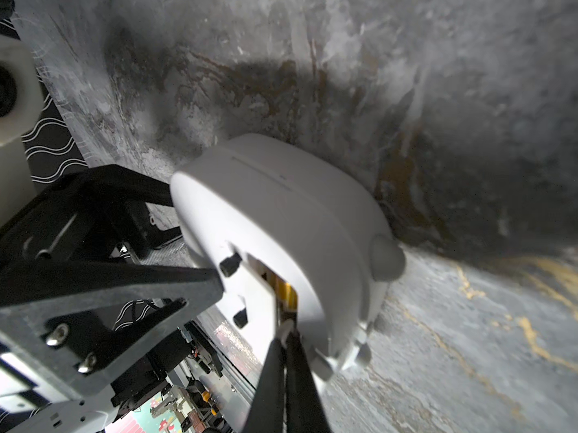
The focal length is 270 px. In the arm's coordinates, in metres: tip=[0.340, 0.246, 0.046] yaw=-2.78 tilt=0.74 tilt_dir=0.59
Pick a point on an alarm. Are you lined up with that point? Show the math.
Alarm: at (291, 205)
Where the gripper would land if lowered straight down: (353, 279)
Error right in the image ≈ -0.012 m
Error up in the image ≈ 0.048 m
Image right, in the arm's axes = (cos(yaw), sin(yaw)) = (cos(-2.78), sin(-2.78)) = (-0.935, -0.354)
Image up, in the arm's axes = (-sin(yaw), cos(yaw)) = (0.354, -0.935)
Move = error right · image right + error up · image up = -0.012 · (-0.935, -0.354) + 0.048 · (0.354, -0.935) = (0.028, -0.041) m
New position = tip + move = (0.340, 0.246) + (0.028, -0.041) = (0.368, 0.205) m
Length of the move = √(0.028² + (-0.041)²) = 0.050 m
Lined up (within 0.02 m)? 0.050 ≥ 0.02, so no
